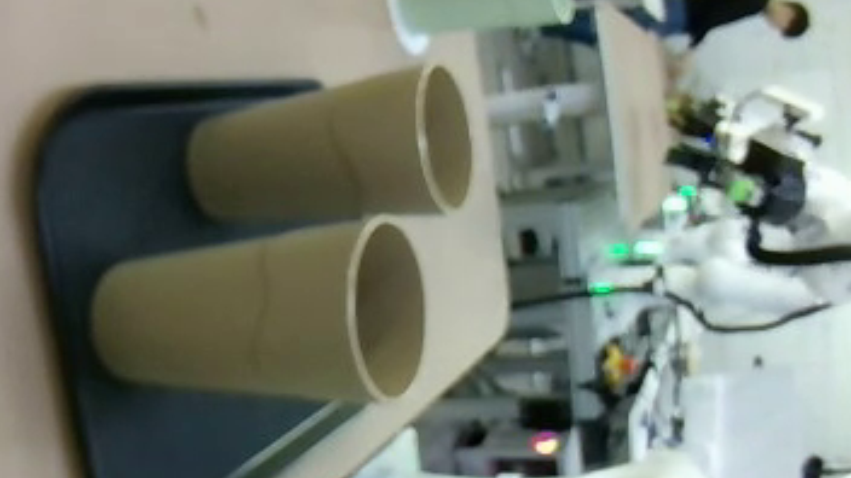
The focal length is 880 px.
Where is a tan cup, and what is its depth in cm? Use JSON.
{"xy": [305, 312], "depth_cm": 37.2}
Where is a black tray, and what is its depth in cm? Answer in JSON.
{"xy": [177, 457], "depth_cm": 50.6}
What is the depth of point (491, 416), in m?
2.953
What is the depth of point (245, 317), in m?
0.391
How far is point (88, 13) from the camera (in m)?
0.462
